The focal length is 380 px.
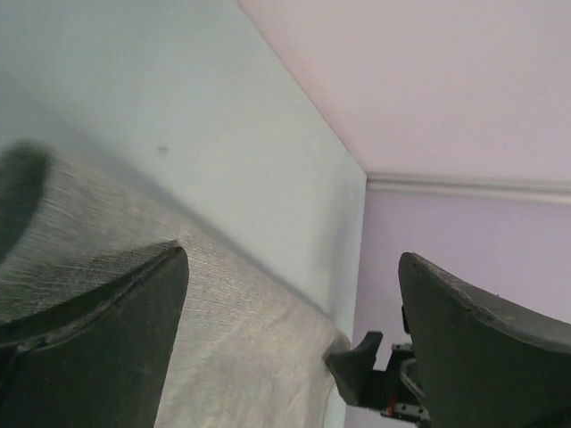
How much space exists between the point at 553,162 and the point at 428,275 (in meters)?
0.514

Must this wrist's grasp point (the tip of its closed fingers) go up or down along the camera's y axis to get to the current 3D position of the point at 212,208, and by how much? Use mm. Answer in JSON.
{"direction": "up", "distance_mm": 21}

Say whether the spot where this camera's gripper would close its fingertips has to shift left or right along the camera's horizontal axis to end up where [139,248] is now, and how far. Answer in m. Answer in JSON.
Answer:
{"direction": "left", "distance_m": 0.054}

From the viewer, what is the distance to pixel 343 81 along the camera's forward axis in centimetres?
30.5

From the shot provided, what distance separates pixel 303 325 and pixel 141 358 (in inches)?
10.26

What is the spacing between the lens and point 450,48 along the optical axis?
9.49 inches

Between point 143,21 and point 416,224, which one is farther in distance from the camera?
point 416,224

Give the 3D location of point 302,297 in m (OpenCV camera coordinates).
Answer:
(0.016, 0.076, 0.348)

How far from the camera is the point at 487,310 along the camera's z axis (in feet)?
0.283

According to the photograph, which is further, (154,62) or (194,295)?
(194,295)

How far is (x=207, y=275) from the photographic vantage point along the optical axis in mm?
182

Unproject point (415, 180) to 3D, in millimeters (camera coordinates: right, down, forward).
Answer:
(246, -63, 719)

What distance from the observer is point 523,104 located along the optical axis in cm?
32.2

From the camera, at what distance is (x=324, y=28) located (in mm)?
231

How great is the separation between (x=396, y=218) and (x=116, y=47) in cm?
68.8

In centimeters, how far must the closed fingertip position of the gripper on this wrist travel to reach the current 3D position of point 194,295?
5.3

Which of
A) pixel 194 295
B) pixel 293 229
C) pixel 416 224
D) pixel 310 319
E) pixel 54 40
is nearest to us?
pixel 54 40

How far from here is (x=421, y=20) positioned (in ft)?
0.703

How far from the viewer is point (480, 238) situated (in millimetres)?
700

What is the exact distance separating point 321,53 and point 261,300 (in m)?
0.172

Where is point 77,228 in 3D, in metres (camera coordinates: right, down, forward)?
(-0.060, 0.004, 0.111)

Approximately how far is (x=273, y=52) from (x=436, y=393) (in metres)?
0.223

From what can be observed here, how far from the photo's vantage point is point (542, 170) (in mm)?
562

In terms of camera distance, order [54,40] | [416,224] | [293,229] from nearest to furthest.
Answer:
[54,40] < [293,229] < [416,224]

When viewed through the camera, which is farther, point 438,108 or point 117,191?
point 438,108

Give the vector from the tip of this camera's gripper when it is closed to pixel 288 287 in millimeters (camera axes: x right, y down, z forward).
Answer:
(0, 41, 158)

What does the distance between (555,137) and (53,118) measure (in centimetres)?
46.8
